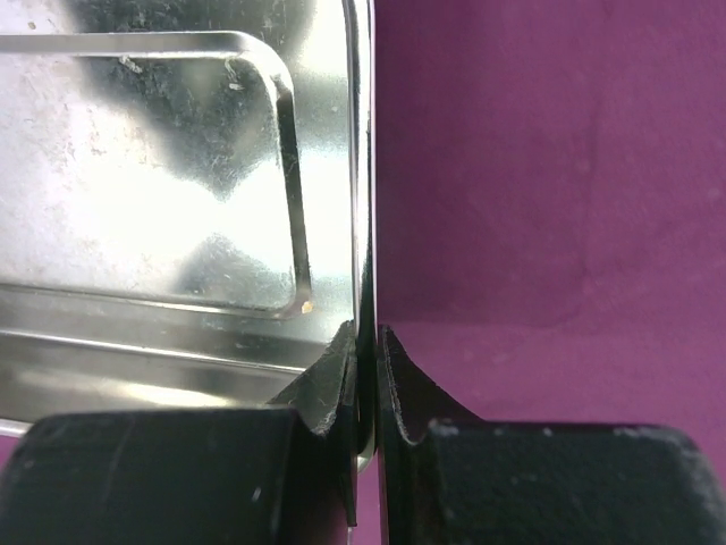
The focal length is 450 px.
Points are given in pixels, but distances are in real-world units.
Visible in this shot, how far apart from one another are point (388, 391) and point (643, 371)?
11.0 cm

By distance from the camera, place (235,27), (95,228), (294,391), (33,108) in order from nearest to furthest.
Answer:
(294,391), (235,27), (33,108), (95,228)

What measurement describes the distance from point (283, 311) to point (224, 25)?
0.306 ft

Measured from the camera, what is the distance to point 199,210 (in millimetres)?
151

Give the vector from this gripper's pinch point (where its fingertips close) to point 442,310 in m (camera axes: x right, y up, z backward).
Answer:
(0.026, 0.007, -0.003)

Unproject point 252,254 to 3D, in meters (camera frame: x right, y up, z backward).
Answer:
(-0.042, 0.009, -0.157)

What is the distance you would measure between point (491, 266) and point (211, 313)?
10.7 cm

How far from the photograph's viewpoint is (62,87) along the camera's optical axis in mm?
138

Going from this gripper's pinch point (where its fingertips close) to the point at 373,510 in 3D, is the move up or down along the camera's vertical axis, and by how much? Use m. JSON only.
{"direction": "down", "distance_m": 0.099}

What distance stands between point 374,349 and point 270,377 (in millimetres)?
76

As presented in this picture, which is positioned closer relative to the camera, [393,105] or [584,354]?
[393,105]

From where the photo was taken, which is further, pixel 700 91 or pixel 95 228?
pixel 95 228

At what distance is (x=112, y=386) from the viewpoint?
187 mm

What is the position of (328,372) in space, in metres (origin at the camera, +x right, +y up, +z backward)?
(-0.010, -0.020, -0.098)

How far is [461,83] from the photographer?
0.115 meters

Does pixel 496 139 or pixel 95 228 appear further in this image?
pixel 95 228

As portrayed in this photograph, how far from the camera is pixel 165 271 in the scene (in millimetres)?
168

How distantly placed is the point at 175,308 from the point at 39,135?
0.244 feet

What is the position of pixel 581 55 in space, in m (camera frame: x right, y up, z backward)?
(0.050, 0.054, -0.106)

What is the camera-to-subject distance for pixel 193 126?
13.6cm

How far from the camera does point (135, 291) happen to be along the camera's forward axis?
17.6cm

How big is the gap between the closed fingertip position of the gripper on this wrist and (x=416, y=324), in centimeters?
1.9

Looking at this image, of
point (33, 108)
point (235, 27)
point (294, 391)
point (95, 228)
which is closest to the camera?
point (294, 391)

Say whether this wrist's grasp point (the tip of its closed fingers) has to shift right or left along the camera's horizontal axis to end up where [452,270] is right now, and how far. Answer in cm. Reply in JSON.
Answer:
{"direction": "right", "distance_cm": 2.7}

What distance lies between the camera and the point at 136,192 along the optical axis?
153mm

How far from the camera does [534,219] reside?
0.130 m
